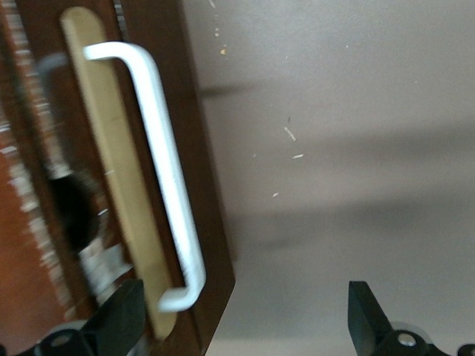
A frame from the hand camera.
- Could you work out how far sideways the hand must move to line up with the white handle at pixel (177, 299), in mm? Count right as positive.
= -47
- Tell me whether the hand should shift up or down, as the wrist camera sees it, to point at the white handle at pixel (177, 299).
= down
